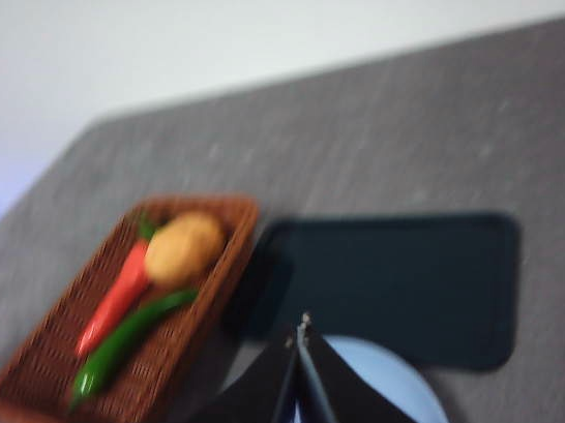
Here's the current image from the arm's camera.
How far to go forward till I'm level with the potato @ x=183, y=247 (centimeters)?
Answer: 33.6 centimeters forward.
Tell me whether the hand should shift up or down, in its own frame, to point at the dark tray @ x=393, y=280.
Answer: In the gripper's own frame, the vertical direction toward the dark tray @ x=393, y=280 is down.
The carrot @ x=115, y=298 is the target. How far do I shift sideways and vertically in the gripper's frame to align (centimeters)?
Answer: To center the carrot @ x=115, y=298 on the tool axis, the gripper moves 19.8 centimeters to the left and 16.5 centimeters down.
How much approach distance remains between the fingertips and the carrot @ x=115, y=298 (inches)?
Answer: Roughly 13.4 inches ahead of the tips.
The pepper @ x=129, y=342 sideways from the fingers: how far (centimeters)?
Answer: Should be 16.8 centimeters to the left.
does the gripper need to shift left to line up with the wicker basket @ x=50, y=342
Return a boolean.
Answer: True
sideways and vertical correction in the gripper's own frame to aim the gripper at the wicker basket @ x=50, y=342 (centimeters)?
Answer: Aligning the claw with the wicker basket @ x=50, y=342 in the gripper frame takes 25.5 centimeters to the left and 19.6 centimeters down.
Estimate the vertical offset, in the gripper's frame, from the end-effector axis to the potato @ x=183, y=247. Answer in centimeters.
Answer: In gripper coordinates, the vertical correction needed to align with the potato @ x=183, y=247 is 10.4 centimeters down.
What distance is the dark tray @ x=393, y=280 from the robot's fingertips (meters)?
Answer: The fingertips are 0.312 meters from the dark tray @ x=393, y=280.
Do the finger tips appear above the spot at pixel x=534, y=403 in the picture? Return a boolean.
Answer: True.
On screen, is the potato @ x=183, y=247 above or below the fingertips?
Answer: In the photo, the potato @ x=183, y=247 is above the fingertips.
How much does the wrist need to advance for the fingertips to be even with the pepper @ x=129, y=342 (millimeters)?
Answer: Approx. 289 millimeters.
